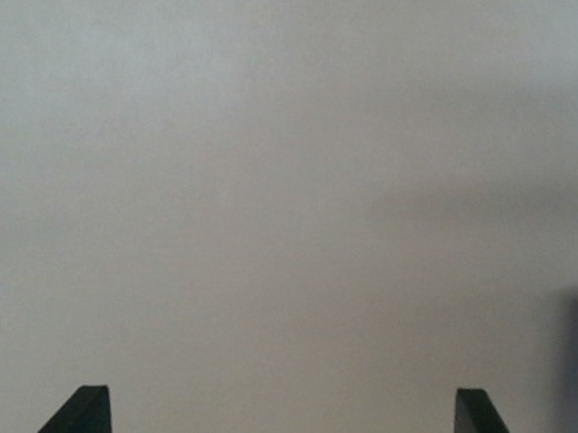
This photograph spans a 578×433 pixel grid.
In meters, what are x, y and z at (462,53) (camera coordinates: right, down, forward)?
(0.161, -0.151, 0.532)

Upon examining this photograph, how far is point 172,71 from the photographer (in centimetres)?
55.4

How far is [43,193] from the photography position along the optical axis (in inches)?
23.15

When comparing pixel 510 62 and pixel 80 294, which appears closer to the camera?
pixel 510 62

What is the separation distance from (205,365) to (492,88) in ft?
1.303

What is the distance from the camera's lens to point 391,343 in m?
0.592

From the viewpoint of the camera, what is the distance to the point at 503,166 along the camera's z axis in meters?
0.550

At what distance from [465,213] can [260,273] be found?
0.691ft

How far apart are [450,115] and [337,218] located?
0.478 ft

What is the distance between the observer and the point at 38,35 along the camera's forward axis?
555 millimetres

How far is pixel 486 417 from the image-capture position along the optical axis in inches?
5.15

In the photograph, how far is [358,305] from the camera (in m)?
0.587

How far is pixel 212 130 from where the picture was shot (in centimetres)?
56.3

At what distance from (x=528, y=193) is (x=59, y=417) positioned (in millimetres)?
510

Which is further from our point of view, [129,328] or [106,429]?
[129,328]

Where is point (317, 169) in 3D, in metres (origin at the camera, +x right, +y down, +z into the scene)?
(0.028, -0.045, 0.563)

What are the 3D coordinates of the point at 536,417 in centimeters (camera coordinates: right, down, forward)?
(25.7, 20.9, 59.6)

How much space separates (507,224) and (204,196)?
29.7 centimetres

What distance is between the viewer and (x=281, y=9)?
21.06 inches

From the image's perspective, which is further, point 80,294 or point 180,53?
point 80,294

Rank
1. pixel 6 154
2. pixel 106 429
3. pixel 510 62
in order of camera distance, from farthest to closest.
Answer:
pixel 6 154 > pixel 510 62 > pixel 106 429

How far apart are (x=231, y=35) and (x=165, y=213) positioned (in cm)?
18.3

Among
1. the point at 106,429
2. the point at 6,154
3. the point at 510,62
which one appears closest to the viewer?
the point at 106,429
